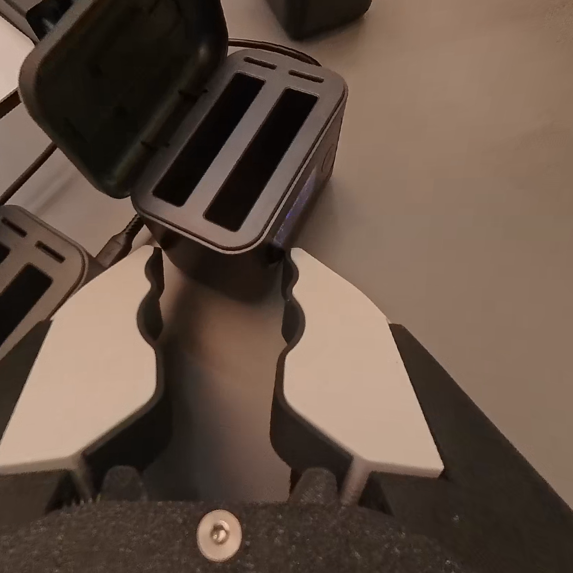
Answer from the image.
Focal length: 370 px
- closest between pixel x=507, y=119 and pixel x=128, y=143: pixel x=128, y=143
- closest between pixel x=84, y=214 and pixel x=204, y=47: pixel x=204, y=47
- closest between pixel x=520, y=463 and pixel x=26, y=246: pixel x=520, y=463
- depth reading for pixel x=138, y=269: 4.1 inches
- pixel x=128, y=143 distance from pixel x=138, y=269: 1.6 inches
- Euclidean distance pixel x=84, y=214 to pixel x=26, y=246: 2.6 inches
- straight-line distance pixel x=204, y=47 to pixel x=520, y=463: 5.6 inches
